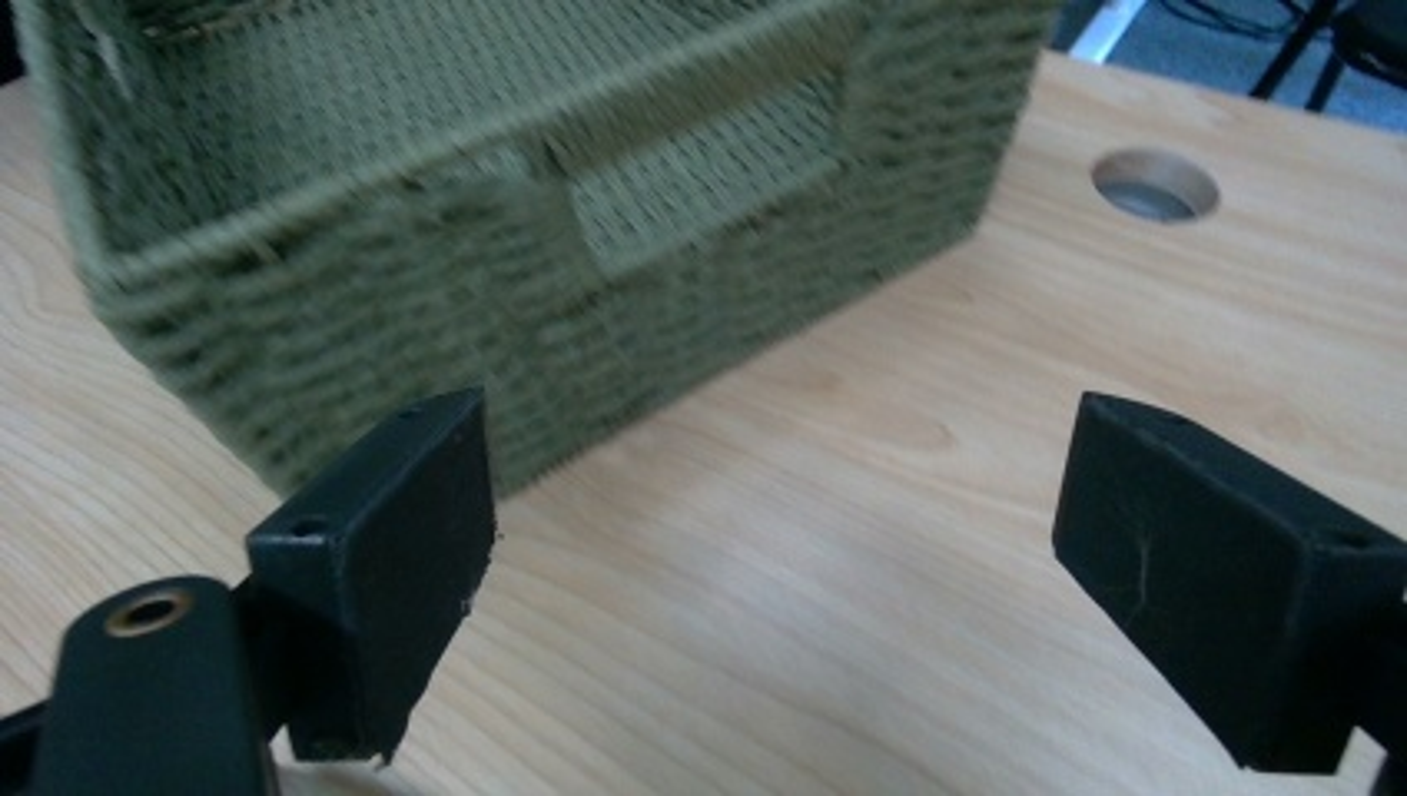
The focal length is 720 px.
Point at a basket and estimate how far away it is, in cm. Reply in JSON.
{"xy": [413, 283], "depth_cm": 15.5}
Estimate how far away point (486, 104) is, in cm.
35.9
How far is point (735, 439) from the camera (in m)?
0.237
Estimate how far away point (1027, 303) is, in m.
0.263
